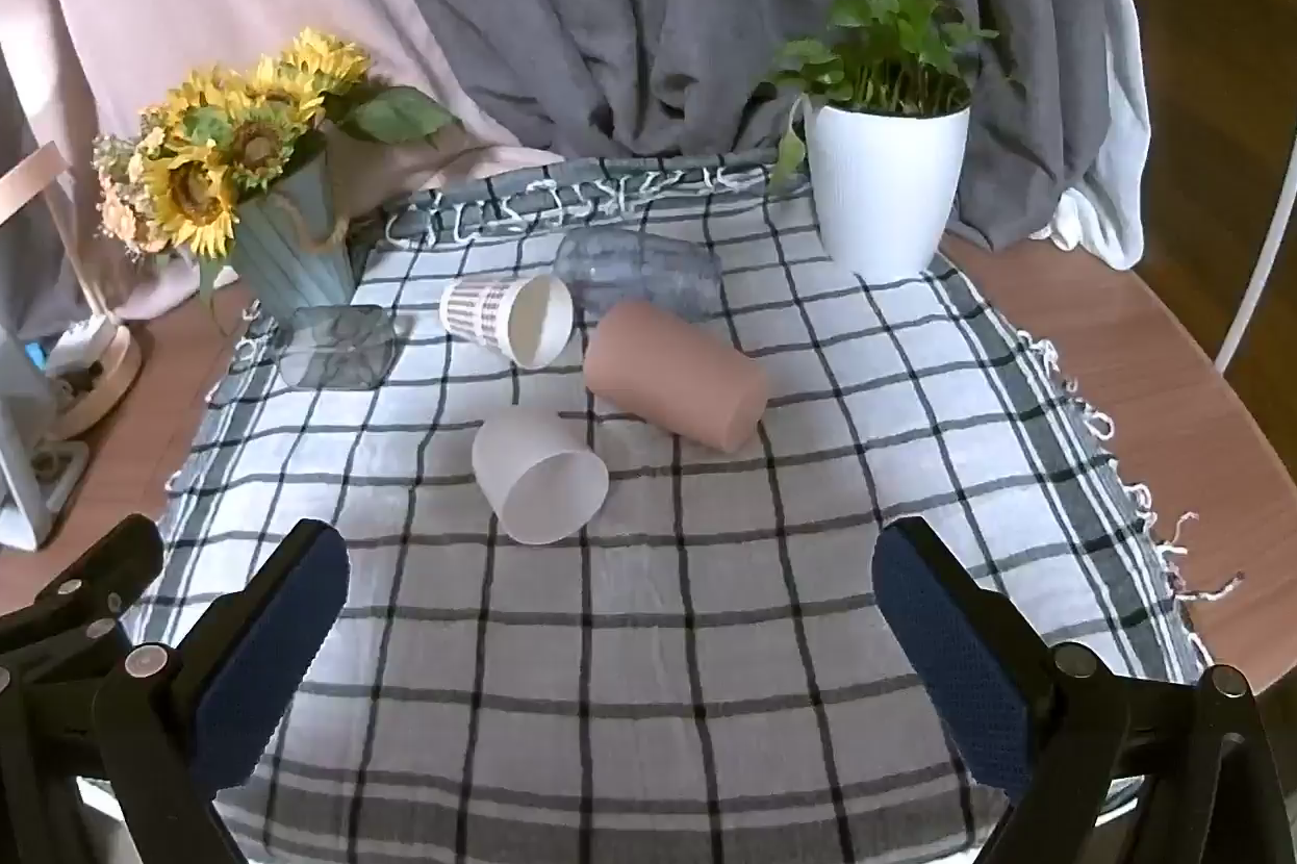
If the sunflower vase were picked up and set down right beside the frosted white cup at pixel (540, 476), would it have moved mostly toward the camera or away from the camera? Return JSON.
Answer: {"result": "toward the camera"}
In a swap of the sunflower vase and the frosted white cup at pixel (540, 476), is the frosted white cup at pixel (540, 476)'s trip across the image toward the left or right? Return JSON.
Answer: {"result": "left"}
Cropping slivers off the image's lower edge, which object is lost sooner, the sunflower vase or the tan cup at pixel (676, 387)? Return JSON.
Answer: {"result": "the tan cup"}
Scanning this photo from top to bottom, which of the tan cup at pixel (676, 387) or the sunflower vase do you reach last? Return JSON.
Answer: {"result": "the tan cup"}
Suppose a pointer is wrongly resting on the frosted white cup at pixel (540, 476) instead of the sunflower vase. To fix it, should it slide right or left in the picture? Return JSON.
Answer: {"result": "left"}
